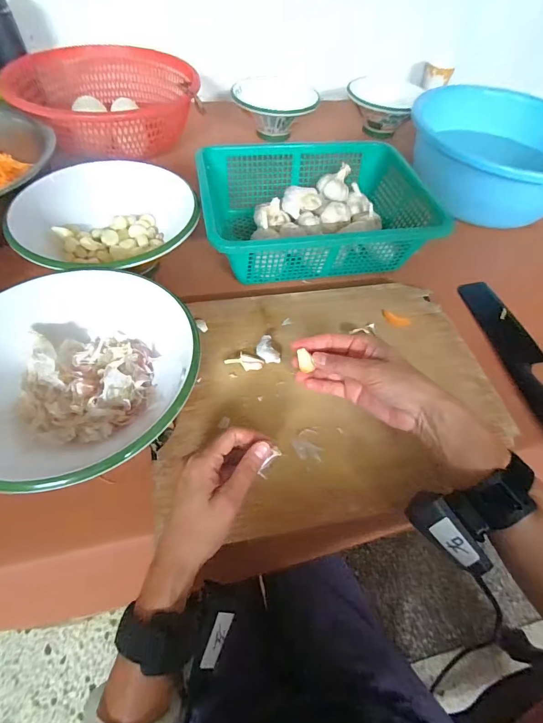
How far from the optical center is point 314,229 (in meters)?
0.562

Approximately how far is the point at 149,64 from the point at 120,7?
0.757 m

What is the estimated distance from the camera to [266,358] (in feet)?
1.415

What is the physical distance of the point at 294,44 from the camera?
1290mm

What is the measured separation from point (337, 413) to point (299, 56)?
1.480 metres

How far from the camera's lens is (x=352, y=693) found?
38.0 cm

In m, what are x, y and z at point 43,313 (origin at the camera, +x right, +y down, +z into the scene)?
(-0.258, -0.054, 0.404)

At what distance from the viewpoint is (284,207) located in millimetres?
572

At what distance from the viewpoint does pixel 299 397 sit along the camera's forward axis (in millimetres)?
408

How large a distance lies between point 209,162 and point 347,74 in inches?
43.48

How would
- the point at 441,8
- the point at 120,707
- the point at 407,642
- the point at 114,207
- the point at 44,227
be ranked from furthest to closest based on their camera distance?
the point at 441,8, the point at 407,642, the point at 114,207, the point at 44,227, the point at 120,707

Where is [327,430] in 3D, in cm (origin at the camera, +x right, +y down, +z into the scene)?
(6.0, 7.4, 38.6)

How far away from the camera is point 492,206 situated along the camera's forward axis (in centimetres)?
68.6

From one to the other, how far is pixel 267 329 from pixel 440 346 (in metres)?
0.222

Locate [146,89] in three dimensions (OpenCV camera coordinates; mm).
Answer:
(-259, -563, 738)

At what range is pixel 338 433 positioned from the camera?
1.259 ft

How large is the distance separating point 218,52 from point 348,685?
1.762 m

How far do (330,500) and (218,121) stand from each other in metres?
0.899

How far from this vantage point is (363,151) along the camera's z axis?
60.5 cm

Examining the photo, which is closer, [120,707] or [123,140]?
[120,707]

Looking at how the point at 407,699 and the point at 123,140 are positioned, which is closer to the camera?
the point at 407,699

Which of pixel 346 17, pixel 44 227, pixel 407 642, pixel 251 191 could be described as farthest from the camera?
pixel 346 17
